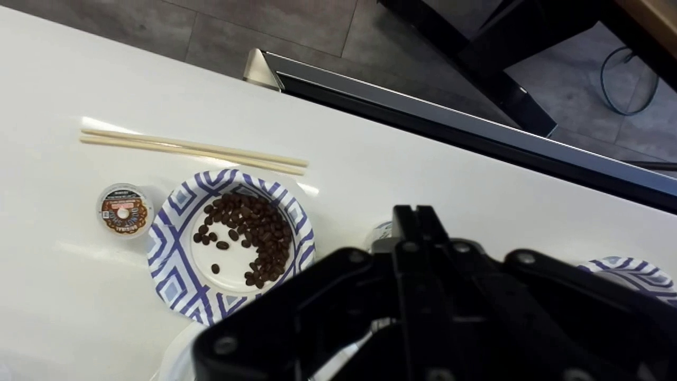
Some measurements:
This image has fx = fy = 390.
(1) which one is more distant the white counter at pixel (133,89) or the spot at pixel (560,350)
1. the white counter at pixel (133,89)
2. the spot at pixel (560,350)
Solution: 1
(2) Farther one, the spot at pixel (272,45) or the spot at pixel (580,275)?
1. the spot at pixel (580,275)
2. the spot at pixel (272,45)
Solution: 2
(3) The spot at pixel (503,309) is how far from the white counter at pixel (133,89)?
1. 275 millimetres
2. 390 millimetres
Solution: 2
